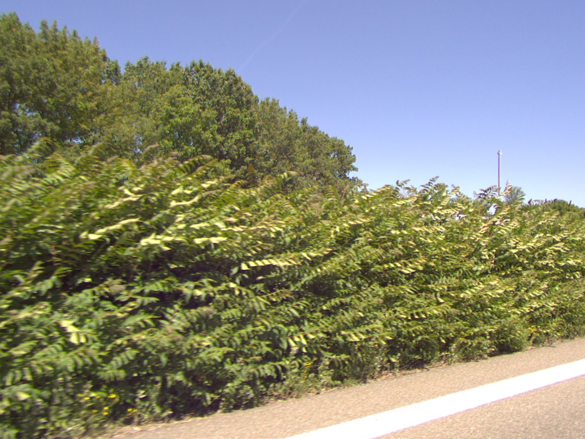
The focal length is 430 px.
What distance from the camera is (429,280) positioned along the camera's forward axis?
20.3 ft

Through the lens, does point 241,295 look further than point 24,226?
Yes

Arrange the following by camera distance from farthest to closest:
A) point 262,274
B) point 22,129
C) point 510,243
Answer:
point 22,129 > point 510,243 > point 262,274

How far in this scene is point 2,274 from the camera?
3.30 metres

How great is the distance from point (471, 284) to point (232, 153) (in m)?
44.3

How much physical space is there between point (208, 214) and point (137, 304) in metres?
1.37

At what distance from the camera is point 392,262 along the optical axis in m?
5.30

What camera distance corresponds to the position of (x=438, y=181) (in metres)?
7.47

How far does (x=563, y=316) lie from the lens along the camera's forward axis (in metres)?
7.46

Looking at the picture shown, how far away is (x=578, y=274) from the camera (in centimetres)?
823

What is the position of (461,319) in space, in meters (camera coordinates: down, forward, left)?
(1.26, 5.73, -2.20)

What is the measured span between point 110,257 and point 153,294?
487mm

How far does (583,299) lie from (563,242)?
4.45 feet

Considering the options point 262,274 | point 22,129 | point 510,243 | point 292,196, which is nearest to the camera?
point 262,274

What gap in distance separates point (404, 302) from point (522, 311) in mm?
2528

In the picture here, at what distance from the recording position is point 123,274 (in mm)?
4118

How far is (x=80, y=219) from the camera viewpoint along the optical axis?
3670 mm

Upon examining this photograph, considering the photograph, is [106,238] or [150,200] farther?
[150,200]

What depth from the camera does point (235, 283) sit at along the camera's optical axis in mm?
4386

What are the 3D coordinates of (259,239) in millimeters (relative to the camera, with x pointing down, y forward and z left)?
(199, 4459, 347)

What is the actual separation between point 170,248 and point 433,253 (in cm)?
479

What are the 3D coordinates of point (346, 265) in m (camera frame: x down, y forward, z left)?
(0.50, 4.86, -0.59)

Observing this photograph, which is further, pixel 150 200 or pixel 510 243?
pixel 510 243
